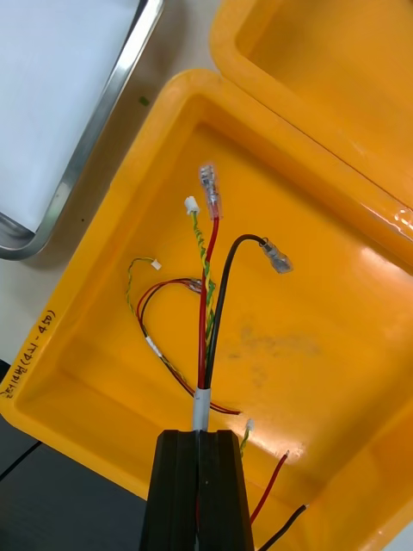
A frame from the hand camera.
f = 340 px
[request] Let me know the depth of point [308, 301].
[1] 30.3 centimeters
[2] 19.8 centimeters
[reply] [1]
[request] Which of point [296, 370] or point [389, 215] is the shorter distance from the camera?
[1] point [296, 370]
[2] point [389, 215]
[reply] [2]
[request] Could you check which is nearer to the camera, point [76, 324] or point [387, 72]?
[1] point [76, 324]
[2] point [387, 72]
[reply] [2]
[request] I'd like the distance from the camera to point [38, 232].
[1] 28.2 centimeters
[2] 57.3 centimeters
[reply] [1]
[request] How far do you reckon point [38, 232] is from point [308, 301]?
[1] 12.1 centimeters
[2] 24.0 centimeters
[3] 17.0 centimeters
[4] 8.6 centimeters
[reply] [2]
[request] Looking at this photo, what's the depth of point [399, 370]?
[1] 15.7 centimeters
[2] 63.3 centimeters
[3] 31.5 centimeters
[4] 7.8 centimeters
[reply] [3]
[request] Please estimate how far point [399, 370] lies from point [389, 215].
[1] 17.4 centimeters
[2] 81.3 centimeters
[3] 48.6 centimeters
[4] 29.1 centimeters
[reply] [1]
